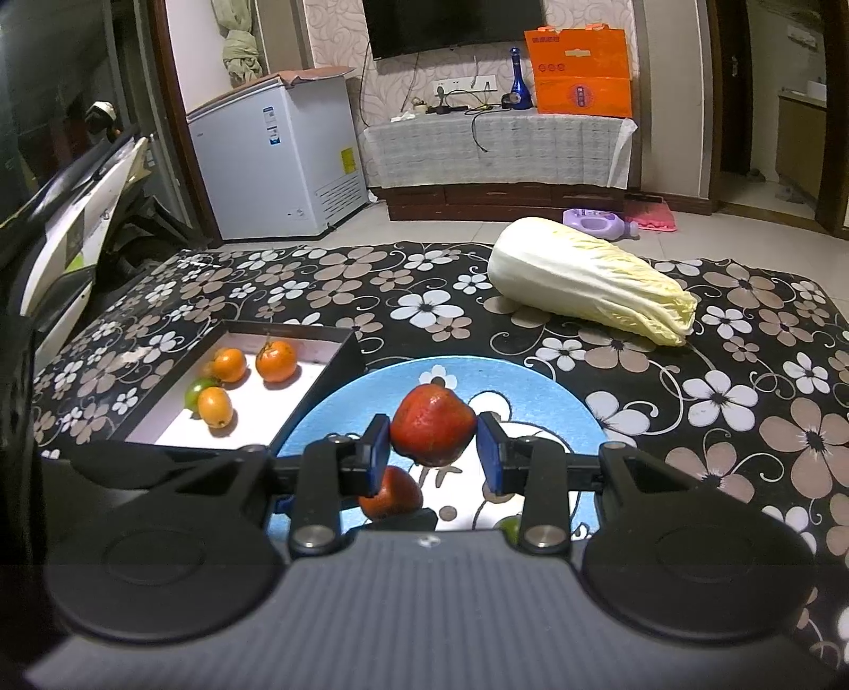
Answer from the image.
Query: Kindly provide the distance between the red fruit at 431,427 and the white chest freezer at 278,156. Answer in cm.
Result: Around 196.3 centimetres, point to point.
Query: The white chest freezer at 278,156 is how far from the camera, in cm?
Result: The camera is 172.2 centimetres from the white chest freezer at 278,156.
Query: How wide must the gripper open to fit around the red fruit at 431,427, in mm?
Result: My estimate is 28 millimetres.
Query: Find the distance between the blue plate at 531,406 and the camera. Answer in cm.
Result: That's 25.9 centimetres.
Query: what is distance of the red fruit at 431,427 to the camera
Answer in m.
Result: Approximately 0.134 metres.
